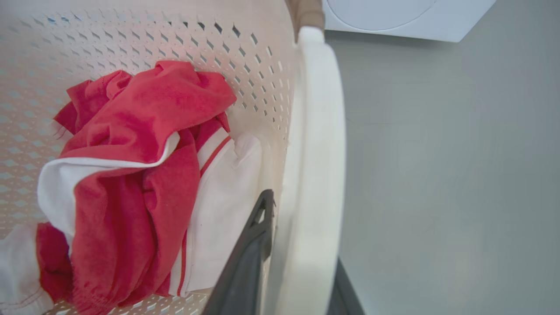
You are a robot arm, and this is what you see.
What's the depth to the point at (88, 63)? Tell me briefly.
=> From the lens, the point at (88, 63) is about 18.0 cm away.
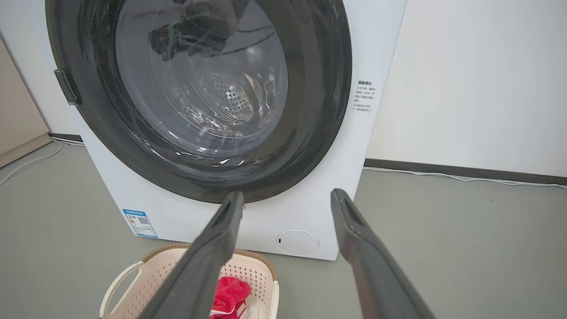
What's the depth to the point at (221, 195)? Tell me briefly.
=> From the lens, the point at (221, 195) is about 44.8 cm away.
